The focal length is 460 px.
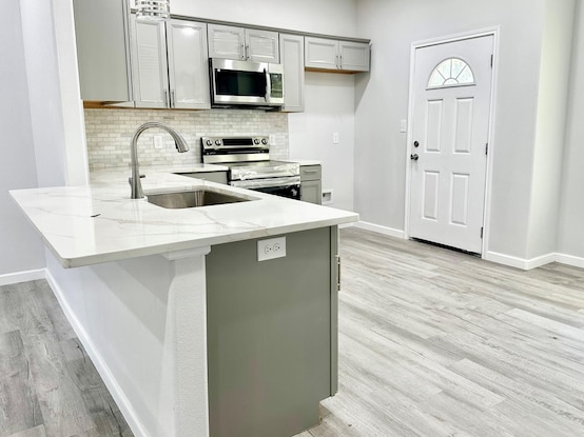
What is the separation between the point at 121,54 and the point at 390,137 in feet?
10.2

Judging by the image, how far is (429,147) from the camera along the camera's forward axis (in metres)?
4.67

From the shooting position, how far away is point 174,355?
1.46 metres

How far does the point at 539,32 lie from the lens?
11.7 ft

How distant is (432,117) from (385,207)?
3.94 ft

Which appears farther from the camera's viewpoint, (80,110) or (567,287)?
(567,287)

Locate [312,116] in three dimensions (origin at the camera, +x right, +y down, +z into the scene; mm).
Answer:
(239, -1178, 5292)

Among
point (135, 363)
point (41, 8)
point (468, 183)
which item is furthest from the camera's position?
point (468, 183)

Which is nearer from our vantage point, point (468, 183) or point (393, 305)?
point (393, 305)

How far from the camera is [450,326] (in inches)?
112

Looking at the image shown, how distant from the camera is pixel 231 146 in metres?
4.68

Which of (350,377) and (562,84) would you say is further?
(562,84)

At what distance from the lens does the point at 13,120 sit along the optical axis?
366 cm

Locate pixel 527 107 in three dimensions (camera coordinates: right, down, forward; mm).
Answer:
(1955, -918, 3741)

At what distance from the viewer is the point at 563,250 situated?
408cm

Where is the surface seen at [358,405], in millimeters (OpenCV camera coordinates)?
(299, 835, 2069)

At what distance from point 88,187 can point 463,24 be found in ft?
11.6

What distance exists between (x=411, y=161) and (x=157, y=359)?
3896 millimetres

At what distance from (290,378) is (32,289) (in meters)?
2.77

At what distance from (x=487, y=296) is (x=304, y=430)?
78.9 inches

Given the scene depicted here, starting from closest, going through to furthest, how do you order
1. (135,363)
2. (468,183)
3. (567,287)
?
(135,363), (567,287), (468,183)

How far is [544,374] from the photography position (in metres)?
2.29

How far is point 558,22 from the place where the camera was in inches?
144
